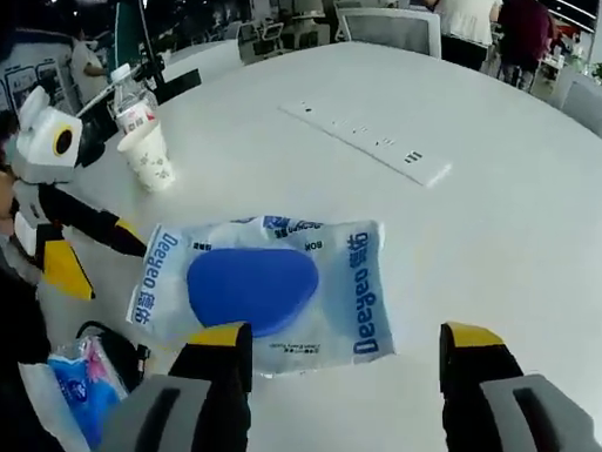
between the white table at column 507, row 200 and the surface at column 310, row 415 which is further from camera
Reply in plain English.
I'd go with the white table at column 507, row 200.
What's the as-the-crow-flies distance from the point at column 366, row 141 to the surface at column 496, row 66? Reply in plain English.
I get 310.5 centimetres.
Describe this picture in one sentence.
A robot gripper with yellow-tipped fingers is over a white table holding a plastic packet with a blue patch, a paper cup, a bottle and a long white strip, with people and chairs in the background.
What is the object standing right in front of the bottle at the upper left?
It is a white paper cup with a printed pattern.
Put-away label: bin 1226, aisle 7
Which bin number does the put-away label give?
Bin 1226
Please report the distance between the lens and the white paper cup at column 151, row 155. Reply in plain English.
26.6 centimetres from the camera.
Please tell me the depth of the point at column 366, row 141 as seen from the camera. Reply in plain English.
The depth is 30.9 centimetres.
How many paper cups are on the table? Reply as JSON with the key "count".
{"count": 1}
